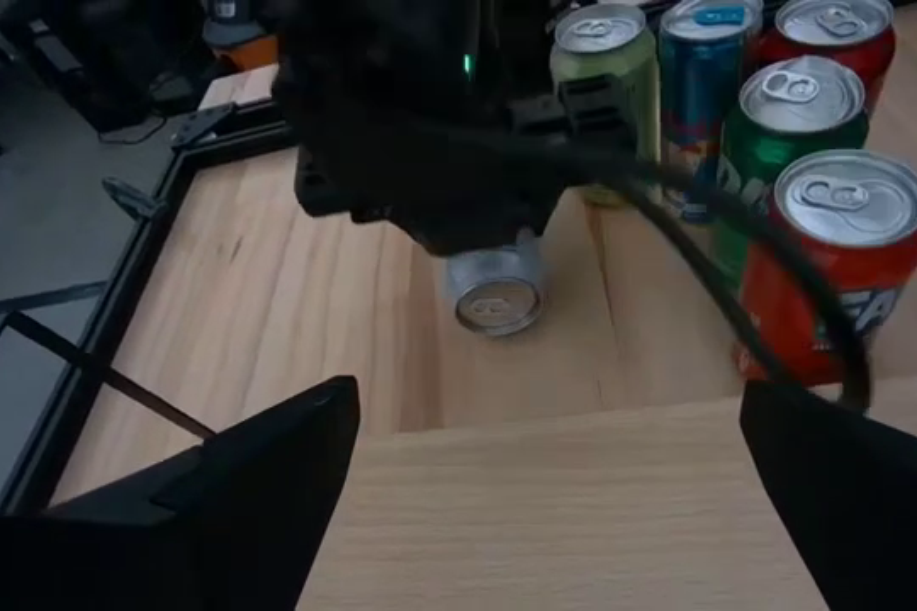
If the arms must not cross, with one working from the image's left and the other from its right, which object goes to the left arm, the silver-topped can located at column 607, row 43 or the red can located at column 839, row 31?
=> The silver-topped can.
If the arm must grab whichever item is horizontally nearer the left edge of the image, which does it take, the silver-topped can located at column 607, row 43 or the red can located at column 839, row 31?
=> The silver-topped can.
